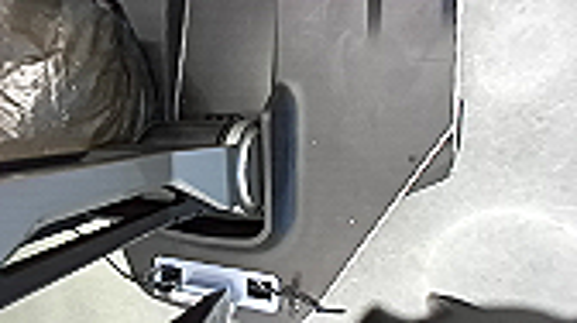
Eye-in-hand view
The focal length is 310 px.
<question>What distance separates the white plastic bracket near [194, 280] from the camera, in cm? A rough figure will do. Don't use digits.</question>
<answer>Forty-nine centimetres.</answer>
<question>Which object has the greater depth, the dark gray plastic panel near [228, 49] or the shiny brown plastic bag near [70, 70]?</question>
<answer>The dark gray plastic panel.</answer>
